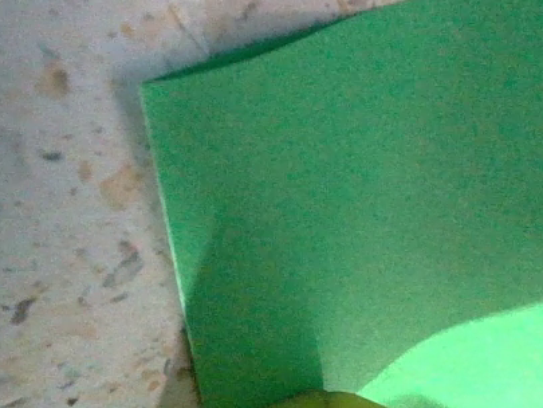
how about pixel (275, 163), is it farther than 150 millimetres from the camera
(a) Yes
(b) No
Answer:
b
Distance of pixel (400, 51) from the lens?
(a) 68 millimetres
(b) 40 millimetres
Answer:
a
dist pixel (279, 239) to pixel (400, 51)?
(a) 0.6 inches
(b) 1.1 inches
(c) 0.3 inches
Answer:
b
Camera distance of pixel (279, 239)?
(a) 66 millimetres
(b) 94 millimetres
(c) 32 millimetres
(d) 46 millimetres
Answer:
a
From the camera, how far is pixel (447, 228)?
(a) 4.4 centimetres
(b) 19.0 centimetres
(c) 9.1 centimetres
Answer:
c
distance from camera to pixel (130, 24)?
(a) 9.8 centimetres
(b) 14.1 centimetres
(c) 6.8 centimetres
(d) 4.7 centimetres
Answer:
d
